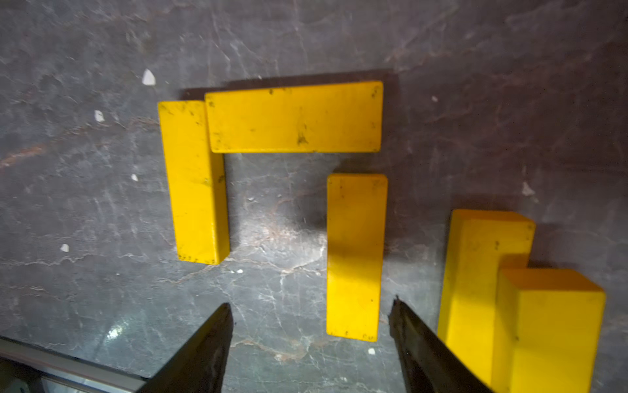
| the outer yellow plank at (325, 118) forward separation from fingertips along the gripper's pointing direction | 50 millimeters |
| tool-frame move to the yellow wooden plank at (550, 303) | 99 millimeters right, 9 millimeters up, 0 millimeters forward |
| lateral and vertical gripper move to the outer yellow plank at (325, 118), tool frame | 7 millimeters right, 70 millimeters up |
